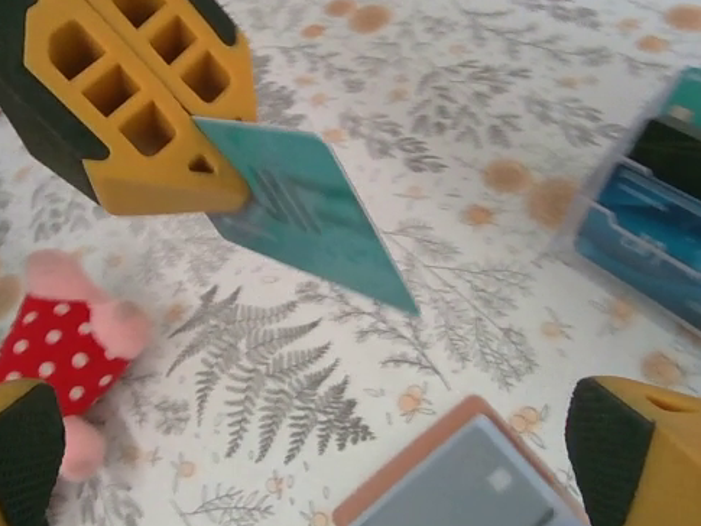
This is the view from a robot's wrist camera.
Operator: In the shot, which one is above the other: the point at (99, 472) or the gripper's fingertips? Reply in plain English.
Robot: The gripper's fingertips appear above the point at (99, 472) in the shot.
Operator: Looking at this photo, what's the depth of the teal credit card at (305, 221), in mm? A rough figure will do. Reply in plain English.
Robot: 135mm.
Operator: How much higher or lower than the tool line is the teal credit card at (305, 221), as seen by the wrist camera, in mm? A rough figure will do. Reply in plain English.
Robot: Should be 8mm up.
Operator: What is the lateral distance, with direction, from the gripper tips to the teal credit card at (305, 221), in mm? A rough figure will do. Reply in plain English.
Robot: 2mm left, approximately.
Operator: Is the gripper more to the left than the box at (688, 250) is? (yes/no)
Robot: Yes.
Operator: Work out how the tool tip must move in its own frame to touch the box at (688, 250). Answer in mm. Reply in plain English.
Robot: You'd move 200mm right, 85mm down and 189mm forward.
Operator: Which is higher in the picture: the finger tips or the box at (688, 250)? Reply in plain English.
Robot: In the picture, the box at (688, 250) appears higher than the finger tips.
